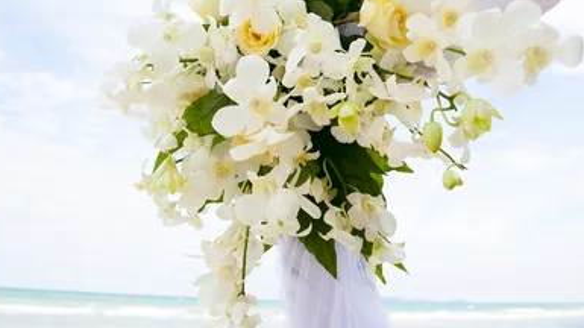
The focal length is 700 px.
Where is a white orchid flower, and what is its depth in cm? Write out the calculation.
Location: (489, 52)
Endpoints: (483, 12), (498, 91)
Size in pixels = sqrt((498 - 483)**2 + (91 - 12)**2) = 80 px
Actual size ~ 6.1 cm
Depth = focal length * actual size / size in pixels = 700 * 6.1 / 80 = 53.4 cm
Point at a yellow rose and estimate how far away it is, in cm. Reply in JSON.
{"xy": [384, 20], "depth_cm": 61.4}
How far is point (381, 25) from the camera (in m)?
0.616
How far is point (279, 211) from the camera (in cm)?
58.3
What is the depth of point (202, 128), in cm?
66.7
